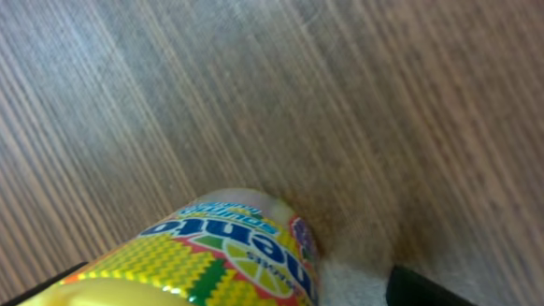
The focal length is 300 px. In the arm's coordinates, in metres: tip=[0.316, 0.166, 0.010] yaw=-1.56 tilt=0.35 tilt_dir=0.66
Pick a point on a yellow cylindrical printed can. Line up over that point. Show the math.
Yellow cylindrical printed can: pixel (212, 275)
Where the gripper would land: (255, 247)
Gap right in the picture ≈ 0.001 m
Gap up in the picture ≈ 0.018 m (measured in the arm's xy plane; from this camera angle, the point appears below the landing spot)
Picture right, in the arm's axes = (cos(yaw), sin(yaw)) = (cos(-1.56), sin(-1.56)) = (0.011, -1.000)
Picture up, in the arm's axes = (-sin(yaw), cos(yaw)) = (1.000, 0.011)
Move = gap right × picture right + gap up × picture up = 0.001 × (0.011, -1.000) + 0.018 × (1.000, 0.011) = (0.018, -0.001) m
Target = tip + move = (0.316, 0.166) + (0.018, -0.001) = (0.334, 0.165) m
Distance to move = √(0.018² + (-0.001)²) = 0.018 m
Already lined up (within 0.02 m)? 0.018 < 0.02, so yes
